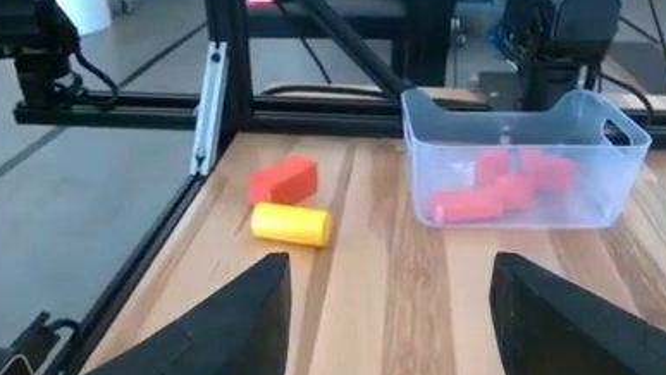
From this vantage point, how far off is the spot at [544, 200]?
45.9 centimeters
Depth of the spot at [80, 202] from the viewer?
214.0 centimeters
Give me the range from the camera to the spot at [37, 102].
66.9 centimeters
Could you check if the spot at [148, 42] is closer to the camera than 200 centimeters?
no
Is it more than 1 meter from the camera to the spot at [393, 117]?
no
